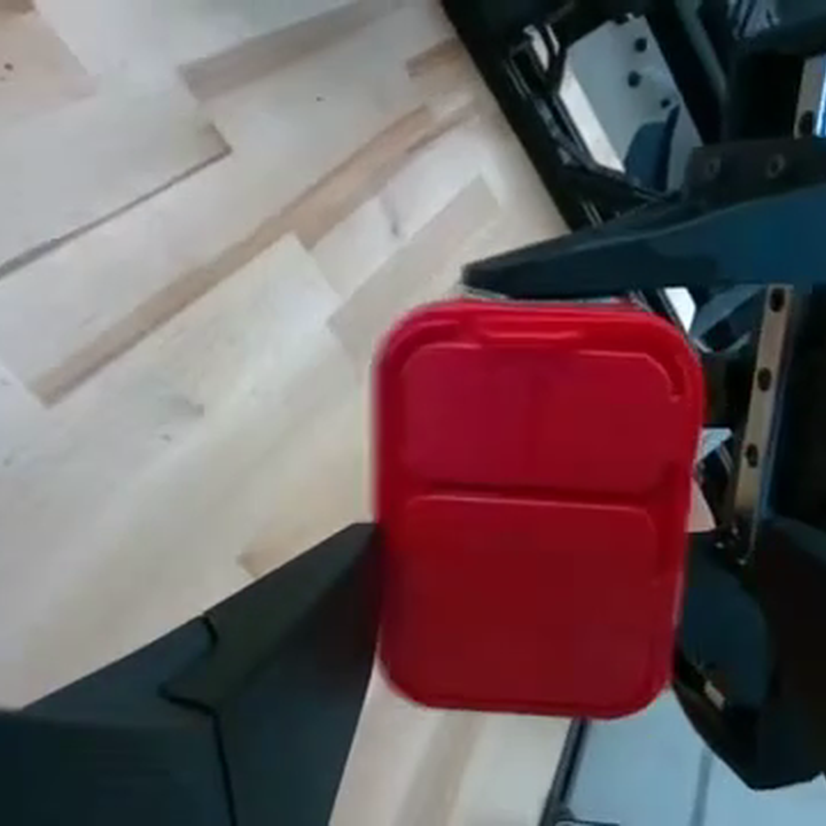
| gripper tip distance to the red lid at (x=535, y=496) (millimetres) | 11 |
